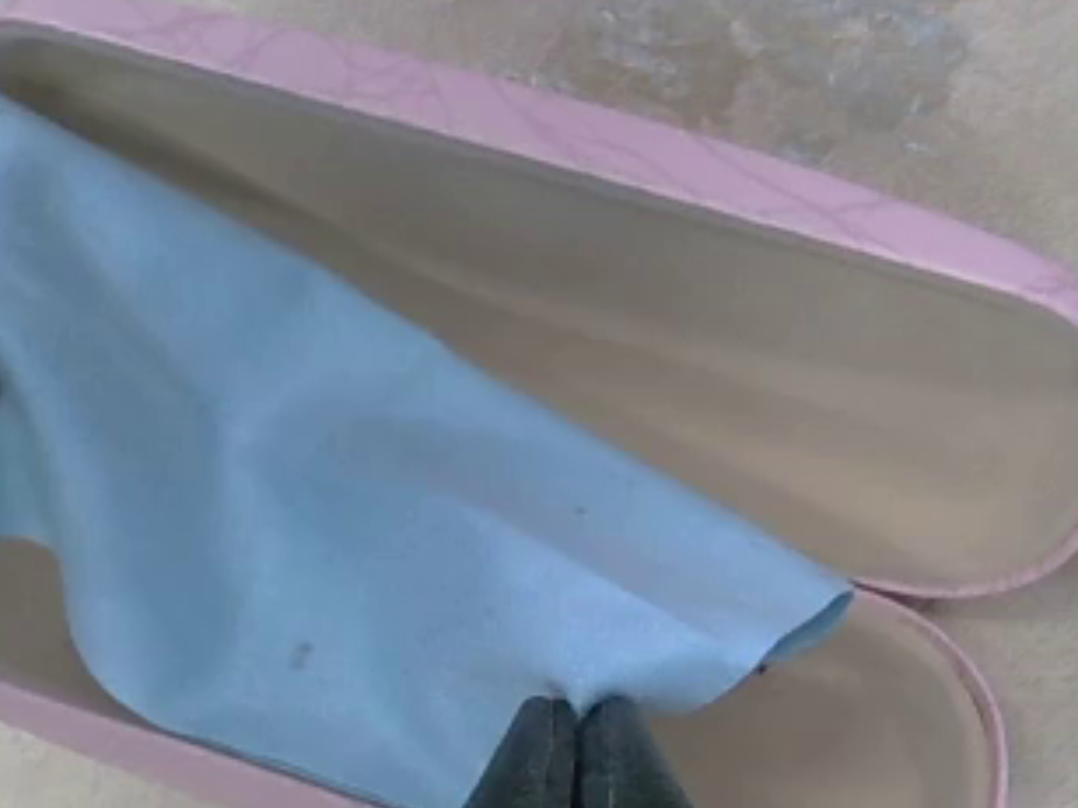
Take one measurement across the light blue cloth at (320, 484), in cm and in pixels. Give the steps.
True size: about 5.3 cm
Endpoints: (175, 728), (415, 326)
Size in pixels = sqrt((415 - 175)^2 + (728 - 326)^2) = 468 px
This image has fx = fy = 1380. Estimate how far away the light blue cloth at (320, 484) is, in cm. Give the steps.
Depth = focal length * true size / size in pixels = 1380 * 5.3 / 468 = 15.6 cm
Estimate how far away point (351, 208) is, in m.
0.17
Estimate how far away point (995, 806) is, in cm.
20.5
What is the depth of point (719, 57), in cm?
20.1
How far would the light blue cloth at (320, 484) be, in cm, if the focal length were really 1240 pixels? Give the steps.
Depth = focal length * true size / size in pixels = 1240 * 5.3 / 468 = 14.0 cm
